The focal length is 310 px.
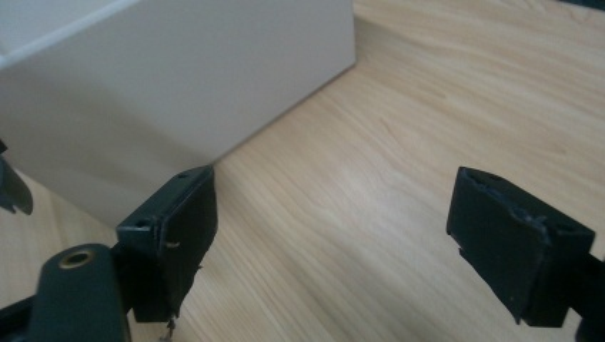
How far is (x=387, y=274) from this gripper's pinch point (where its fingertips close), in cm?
11.6

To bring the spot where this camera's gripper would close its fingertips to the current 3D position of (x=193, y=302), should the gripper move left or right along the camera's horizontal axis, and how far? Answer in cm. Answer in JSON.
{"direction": "left", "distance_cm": 8.3}

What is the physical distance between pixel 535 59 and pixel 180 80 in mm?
314

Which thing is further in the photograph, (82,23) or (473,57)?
(473,57)

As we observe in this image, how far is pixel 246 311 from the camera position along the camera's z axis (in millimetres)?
202

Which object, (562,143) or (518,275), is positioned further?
(562,143)

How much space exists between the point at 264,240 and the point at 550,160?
0.217 m

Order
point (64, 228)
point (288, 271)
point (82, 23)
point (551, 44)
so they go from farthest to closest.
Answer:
1. point (551, 44)
2. point (64, 228)
3. point (288, 271)
4. point (82, 23)

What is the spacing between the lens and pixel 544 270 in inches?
2.56

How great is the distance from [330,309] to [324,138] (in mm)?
142

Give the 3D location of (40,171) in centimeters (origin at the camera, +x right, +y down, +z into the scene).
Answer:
(-16.3, 0.1, 19.2)

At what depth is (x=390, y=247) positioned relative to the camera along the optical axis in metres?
0.210

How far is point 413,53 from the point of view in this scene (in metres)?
0.323

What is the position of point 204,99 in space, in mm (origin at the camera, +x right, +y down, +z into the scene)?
(-74, -55, 237)

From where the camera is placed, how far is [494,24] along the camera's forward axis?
0.327m

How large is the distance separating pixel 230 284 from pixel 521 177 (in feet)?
0.723

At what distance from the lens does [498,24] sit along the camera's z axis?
0.326 m

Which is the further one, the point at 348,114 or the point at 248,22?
the point at 348,114

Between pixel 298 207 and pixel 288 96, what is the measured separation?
0.112m

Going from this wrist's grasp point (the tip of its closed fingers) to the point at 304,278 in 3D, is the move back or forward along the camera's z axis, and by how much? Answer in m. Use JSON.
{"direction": "forward", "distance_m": 0.096}

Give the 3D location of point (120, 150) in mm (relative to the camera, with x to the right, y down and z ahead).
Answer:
(-128, -14, 218)

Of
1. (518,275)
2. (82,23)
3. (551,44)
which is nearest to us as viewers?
(518,275)

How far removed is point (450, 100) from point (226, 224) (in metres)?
0.221

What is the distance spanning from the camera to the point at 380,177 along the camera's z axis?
24.3cm

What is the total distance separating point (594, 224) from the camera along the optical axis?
19.4cm

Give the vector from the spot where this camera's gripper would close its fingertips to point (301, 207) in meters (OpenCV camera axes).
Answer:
(-0.009, 0.022, 0.128)

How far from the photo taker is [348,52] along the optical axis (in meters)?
0.310
